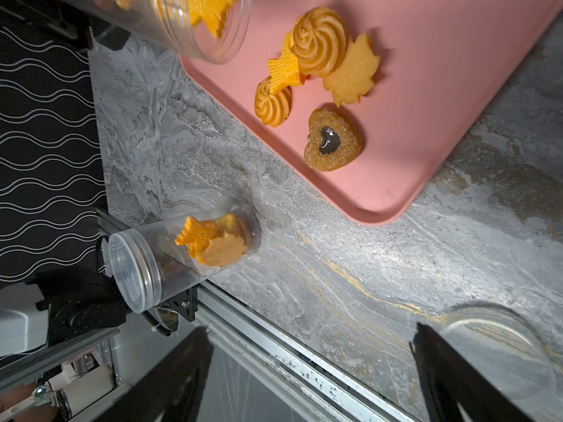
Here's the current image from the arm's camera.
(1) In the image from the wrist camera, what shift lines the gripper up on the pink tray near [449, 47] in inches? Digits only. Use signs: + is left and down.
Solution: -3.3, -4.1
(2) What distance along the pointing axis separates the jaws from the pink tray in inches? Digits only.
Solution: 4.3
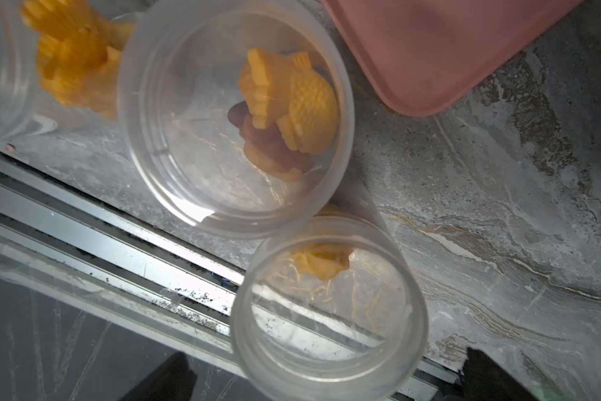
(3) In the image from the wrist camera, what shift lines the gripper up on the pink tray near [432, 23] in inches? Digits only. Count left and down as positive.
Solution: -2.5, -4.2
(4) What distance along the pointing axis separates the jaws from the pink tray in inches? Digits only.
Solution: 5.7
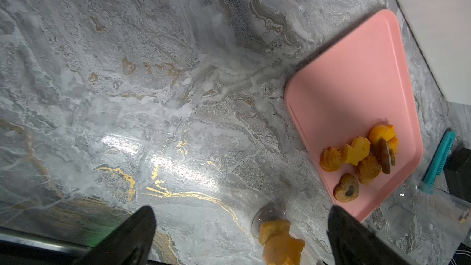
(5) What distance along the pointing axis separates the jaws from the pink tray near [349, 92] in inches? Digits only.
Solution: 8.2
